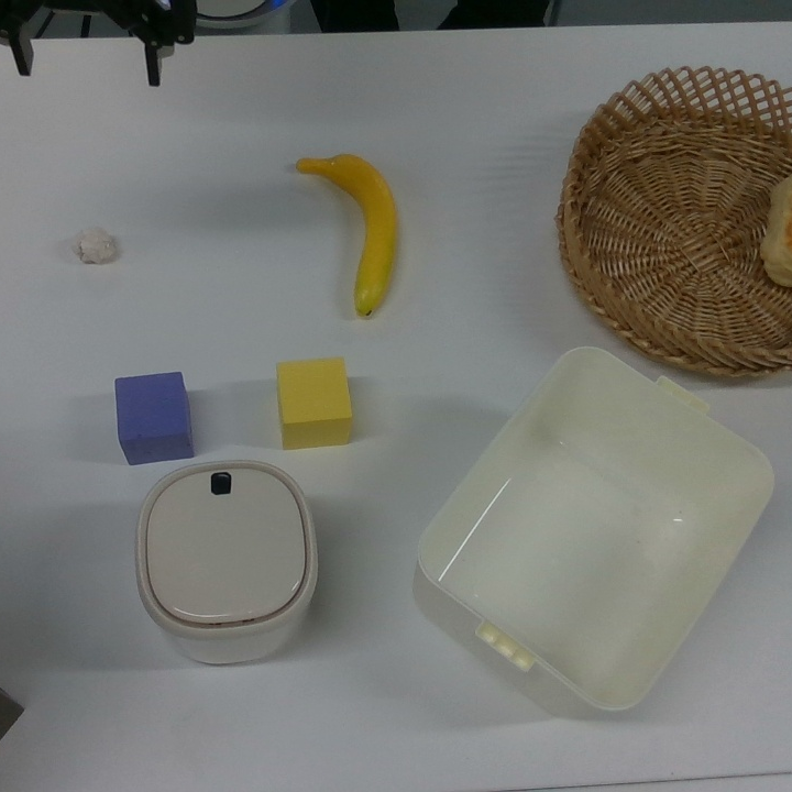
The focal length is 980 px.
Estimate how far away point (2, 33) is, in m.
0.630
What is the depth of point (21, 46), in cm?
64.8
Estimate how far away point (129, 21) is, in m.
0.612
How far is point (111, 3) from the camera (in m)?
0.598
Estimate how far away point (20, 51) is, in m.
0.648
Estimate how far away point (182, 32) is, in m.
0.624
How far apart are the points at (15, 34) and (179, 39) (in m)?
0.109
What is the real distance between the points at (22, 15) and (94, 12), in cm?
4.4
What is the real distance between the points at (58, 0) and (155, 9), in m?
0.062
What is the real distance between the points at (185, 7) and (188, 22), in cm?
1.2
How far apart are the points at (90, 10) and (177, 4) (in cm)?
5.6
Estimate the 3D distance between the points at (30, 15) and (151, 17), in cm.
7.7
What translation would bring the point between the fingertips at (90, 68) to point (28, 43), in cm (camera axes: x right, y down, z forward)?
-4.0, -1.3, -1.2
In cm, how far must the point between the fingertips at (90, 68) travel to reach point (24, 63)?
4.4
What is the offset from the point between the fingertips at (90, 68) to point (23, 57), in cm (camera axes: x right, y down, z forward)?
-4.1, -0.1, -2.0
